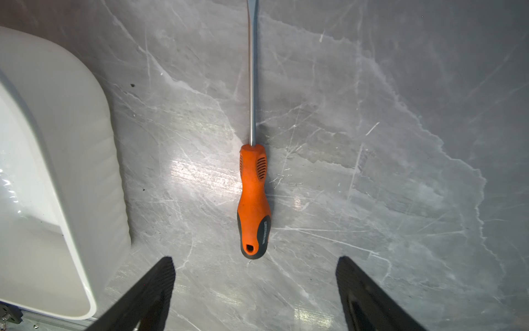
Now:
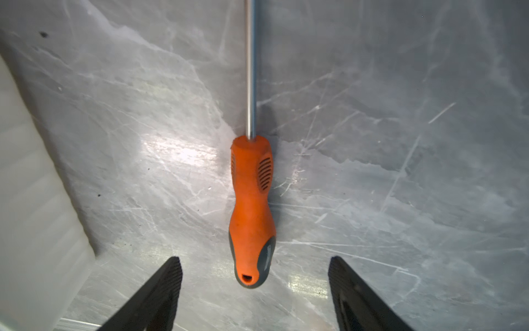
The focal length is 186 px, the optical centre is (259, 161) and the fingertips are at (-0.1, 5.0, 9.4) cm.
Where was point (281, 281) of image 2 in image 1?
[279, 267]
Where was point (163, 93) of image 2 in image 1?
[198, 118]
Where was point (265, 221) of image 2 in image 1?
[262, 201]
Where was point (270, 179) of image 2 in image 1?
[265, 173]
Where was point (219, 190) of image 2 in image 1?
[231, 184]
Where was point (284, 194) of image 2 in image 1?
[276, 187]
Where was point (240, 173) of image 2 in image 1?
[245, 166]
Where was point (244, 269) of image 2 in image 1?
[247, 239]
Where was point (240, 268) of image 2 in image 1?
[245, 239]
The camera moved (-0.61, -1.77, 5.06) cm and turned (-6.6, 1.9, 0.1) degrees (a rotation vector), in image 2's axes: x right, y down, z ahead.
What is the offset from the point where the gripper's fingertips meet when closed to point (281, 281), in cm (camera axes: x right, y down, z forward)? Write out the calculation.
Same point in image 1: (279, 267)
Lens distortion: small
With the camera's turn undone = (279, 267) rotated by (6.6, -1.9, -0.1) degrees = (272, 240)
Disparity in y = 240 - 281 = -41 px
Pixels from centre = 240 - 161 = 79 px
Depth = (focal length * move down - pixels from centre * move ahead) / disparity = (186 * (-1.77) - 79 * 5.06) / (-41) = (-329.22 - 399.74) / (-41) = -728.96 / (-41) = 17.8 cm
Right of the camera ≈ 2.1 cm
Down from the camera ≈ 10.8 cm
Offset = (right, down, depth) - fingertips = (2.1, 10.8, 17.8) - (-0.1, 5.0, 9.4) = (2.2, 5.8, 8.4) cm
If I closed now, would that point be between the fingertips? no
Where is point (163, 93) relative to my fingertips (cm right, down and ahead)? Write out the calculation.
Same point in image 1: (198, 118)
Lens distortion: small
With the camera's turn undone = (198, 118) rotated by (6.6, -1.9, -0.1) degrees = (189, 94)
Disparity in x = 189 - 163 = 26 px
Pixels from centre = 189 - 259 = -70 px
Depth = (focal length * move right - pixels from centre * move ahead) / disparity = (186 * (-0.61) - (-70) * 5.06) / 26 = (-113.46 - (-354.2)) / 26 = 240.74 / 26 = 9.3 cm
Right of the camera ≈ -4.8 cm
Down from the camera ≈ -3.2 cm
Offset = (right, down, depth) - fingertips = (-4.8, -3.2, 9.3) - (-0.1, 5.0, 9.4) = (-4.7, -8.2, -0.1) cm
If I closed now, would that point be between the fingertips? no
